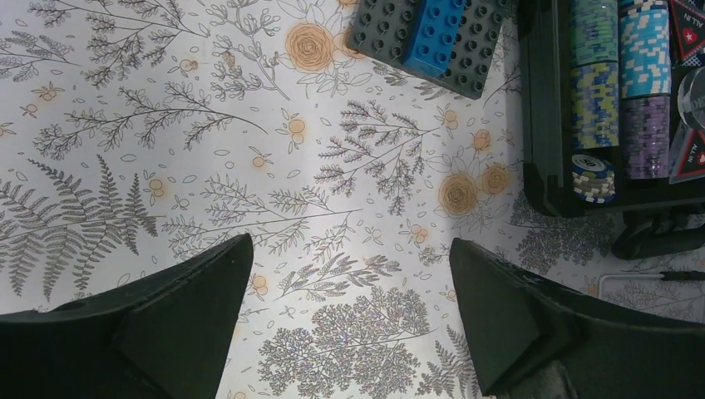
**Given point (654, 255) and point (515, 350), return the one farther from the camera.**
Point (654, 255).

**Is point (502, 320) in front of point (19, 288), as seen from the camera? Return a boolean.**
True

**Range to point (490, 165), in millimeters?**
337 mm.

